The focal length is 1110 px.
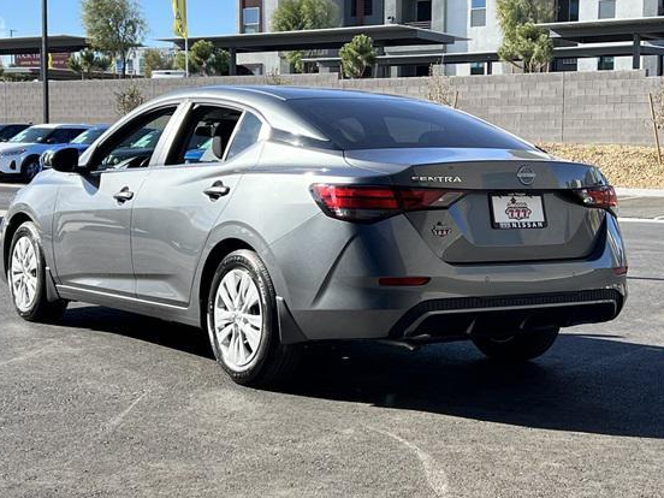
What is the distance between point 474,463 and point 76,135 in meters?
25.0

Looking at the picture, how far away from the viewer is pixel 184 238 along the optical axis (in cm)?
616

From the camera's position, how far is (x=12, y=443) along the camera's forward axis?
4781mm

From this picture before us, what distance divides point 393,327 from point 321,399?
2.13 feet

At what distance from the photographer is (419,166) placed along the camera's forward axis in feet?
17.2

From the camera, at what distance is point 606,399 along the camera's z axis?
568cm

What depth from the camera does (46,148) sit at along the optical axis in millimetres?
27484

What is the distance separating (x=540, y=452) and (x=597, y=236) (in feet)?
5.00

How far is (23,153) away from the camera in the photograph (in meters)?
27.3

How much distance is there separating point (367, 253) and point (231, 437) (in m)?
1.05

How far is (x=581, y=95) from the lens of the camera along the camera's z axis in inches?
1258

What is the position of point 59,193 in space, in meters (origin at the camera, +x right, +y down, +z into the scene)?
(-1.83, -0.38, 7.44)

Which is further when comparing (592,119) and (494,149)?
(592,119)

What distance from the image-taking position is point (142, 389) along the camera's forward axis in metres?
5.81

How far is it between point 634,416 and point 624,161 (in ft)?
81.6

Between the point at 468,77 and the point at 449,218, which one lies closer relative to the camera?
the point at 449,218

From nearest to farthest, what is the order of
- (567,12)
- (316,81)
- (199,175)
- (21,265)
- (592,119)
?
(199,175) < (21,265) < (592,119) < (316,81) < (567,12)

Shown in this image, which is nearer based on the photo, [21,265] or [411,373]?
[411,373]

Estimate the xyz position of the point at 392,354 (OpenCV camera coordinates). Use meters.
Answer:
(0.38, 0.66, 6.89)

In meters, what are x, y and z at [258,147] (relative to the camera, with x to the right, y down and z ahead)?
(-0.40, -0.54, 5.93)

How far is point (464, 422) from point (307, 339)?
866 mm

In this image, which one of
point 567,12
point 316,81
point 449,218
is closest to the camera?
point 449,218

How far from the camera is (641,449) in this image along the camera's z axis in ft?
15.7
